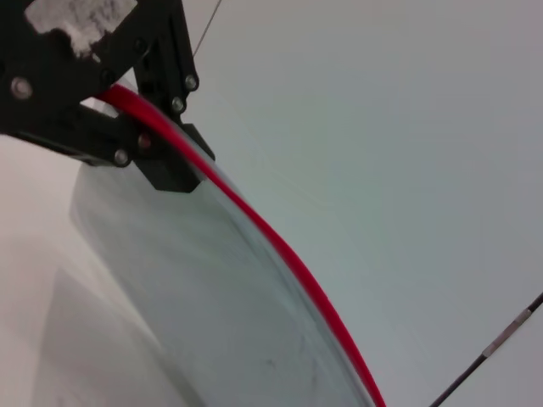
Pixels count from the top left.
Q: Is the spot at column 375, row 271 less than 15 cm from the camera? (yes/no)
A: no
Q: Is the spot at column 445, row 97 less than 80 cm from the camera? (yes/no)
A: yes
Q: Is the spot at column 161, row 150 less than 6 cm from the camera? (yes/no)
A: no
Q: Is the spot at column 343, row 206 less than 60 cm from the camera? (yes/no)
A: yes
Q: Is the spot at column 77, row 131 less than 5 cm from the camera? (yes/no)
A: no
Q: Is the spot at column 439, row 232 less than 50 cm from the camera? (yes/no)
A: yes
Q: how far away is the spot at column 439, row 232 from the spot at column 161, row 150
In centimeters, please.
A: 23.4
